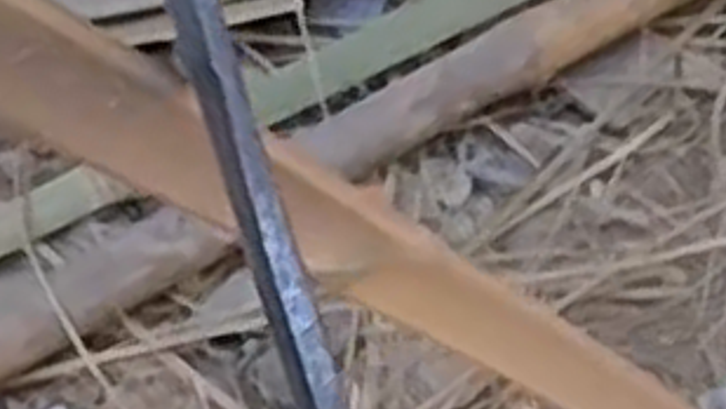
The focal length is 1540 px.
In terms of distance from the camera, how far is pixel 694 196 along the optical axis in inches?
32.09

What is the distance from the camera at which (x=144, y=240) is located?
721 mm

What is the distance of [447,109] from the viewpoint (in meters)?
0.767

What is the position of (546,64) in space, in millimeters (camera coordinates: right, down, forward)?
(92, -70, 780)

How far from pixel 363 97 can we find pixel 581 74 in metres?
0.128

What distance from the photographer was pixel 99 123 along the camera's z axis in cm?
31.6

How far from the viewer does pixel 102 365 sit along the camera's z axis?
73.7cm

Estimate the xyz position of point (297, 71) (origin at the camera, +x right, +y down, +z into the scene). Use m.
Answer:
(-0.033, -0.067, 0.776)

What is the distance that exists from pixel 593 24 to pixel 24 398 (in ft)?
1.107

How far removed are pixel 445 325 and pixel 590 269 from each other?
0.315 metres

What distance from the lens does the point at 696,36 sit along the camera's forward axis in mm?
838

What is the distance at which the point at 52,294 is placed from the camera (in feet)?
2.346

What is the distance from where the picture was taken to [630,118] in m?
0.820

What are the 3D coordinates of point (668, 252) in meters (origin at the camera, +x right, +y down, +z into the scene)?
(0.153, 0.024, 0.774)

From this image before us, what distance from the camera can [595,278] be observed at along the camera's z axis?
0.780m
